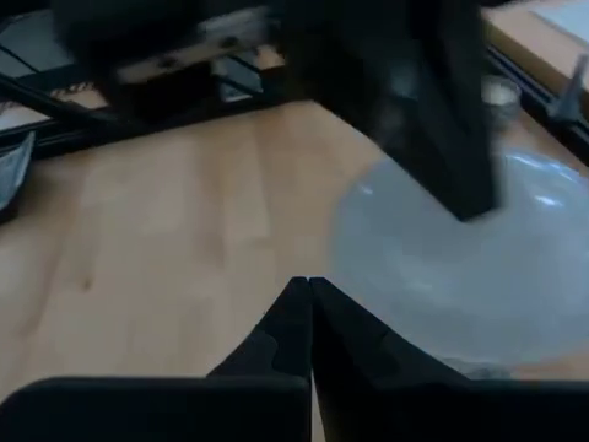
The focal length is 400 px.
(1) distance from camera to point column 244, row 43?
1. 21cm
2. 13cm
3. 8cm
Solution: 2
(2) distance from camera to point column 39, row 203?
1. 28cm
2. 45cm
Solution: 2
(3) distance from camera to point column 182, row 186?
1. 87cm
2. 44cm
Solution: 2
(4) distance from camera to point column 544, row 151?
1. 40cm
2. 10cm
3. 25cm
4. 16cm
Solution: 1
(5) distance from camera to point column 210, row 219?
1. 40cm
2. 75cm
Solution: 1
